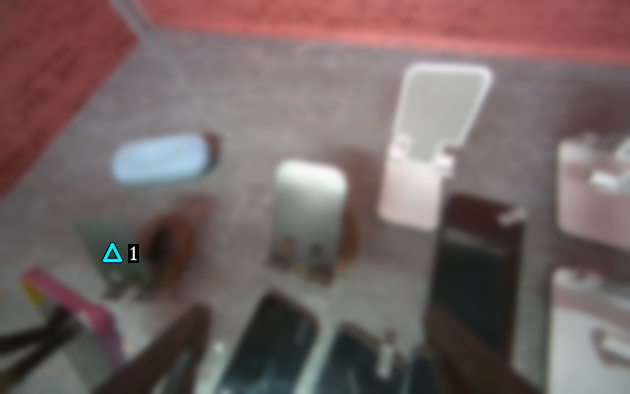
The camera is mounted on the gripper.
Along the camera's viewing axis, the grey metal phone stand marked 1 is 0.23 m out.
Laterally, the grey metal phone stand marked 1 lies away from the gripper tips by 0.21 m left.
